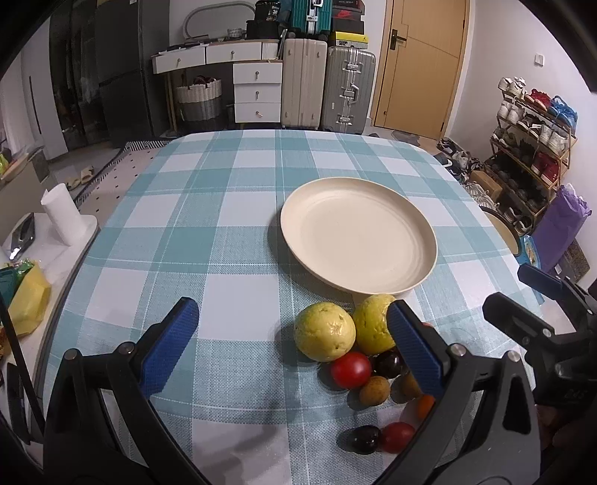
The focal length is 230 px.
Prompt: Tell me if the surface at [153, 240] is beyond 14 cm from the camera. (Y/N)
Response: Y

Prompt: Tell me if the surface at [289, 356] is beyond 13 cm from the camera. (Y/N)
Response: Y

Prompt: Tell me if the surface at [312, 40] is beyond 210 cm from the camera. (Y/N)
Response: N

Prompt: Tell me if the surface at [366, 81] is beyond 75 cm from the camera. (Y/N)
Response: Y

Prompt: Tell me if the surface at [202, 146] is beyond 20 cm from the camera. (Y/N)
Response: Y

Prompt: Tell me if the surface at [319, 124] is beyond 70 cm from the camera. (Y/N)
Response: Y

